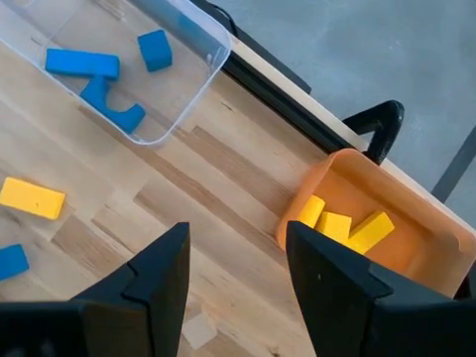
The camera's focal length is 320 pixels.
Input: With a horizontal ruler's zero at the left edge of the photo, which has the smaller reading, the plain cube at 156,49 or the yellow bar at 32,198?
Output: The yellow bar
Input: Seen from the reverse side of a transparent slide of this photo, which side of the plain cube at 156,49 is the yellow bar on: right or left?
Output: Right
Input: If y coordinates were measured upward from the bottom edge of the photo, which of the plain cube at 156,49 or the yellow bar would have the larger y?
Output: The plain cube
